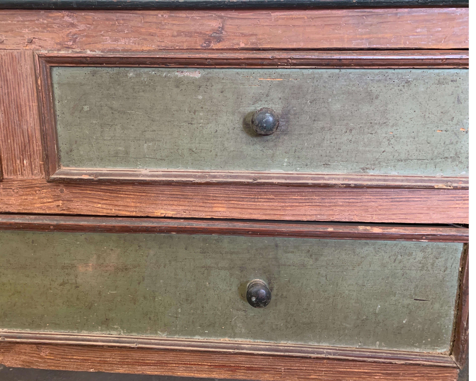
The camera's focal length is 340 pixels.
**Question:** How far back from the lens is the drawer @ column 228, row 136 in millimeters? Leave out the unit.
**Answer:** 440

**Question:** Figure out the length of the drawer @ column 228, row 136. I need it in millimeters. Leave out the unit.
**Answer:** 530

